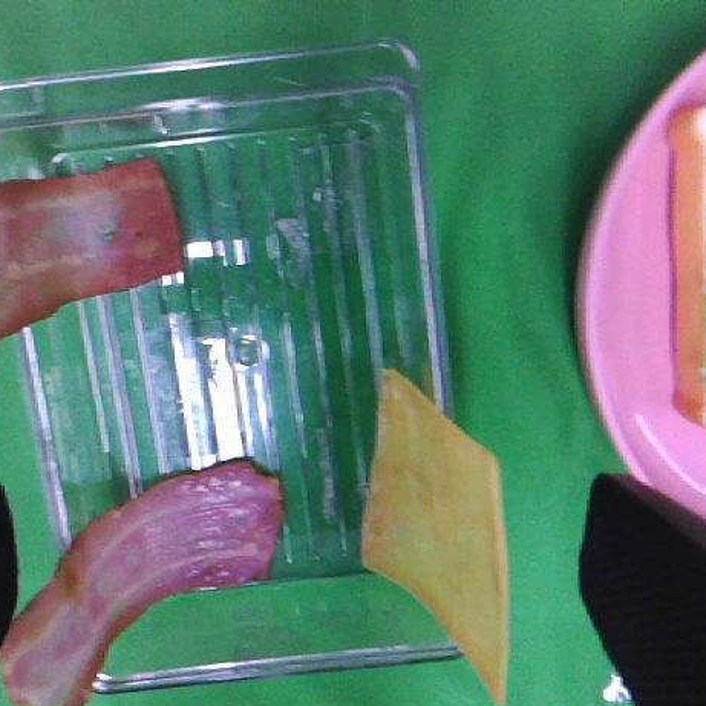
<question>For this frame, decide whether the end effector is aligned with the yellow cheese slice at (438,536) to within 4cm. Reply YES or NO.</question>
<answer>NO.</answer>
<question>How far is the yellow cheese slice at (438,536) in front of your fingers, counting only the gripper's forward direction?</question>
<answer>~11.3cm.</answer>
